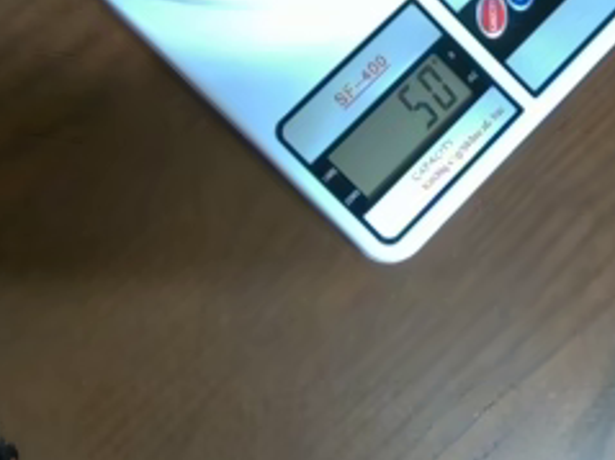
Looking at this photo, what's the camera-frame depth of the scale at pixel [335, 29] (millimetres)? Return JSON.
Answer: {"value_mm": 278}
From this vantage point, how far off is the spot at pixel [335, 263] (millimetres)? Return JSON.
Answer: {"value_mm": 292}
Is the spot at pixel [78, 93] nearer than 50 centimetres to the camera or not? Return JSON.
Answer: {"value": true}
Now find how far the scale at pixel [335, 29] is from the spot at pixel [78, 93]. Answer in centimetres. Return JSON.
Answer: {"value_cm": 9.4}
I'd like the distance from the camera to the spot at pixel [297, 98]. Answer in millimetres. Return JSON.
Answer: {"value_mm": 277}
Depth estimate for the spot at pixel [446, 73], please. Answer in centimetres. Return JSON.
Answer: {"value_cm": 28.0}
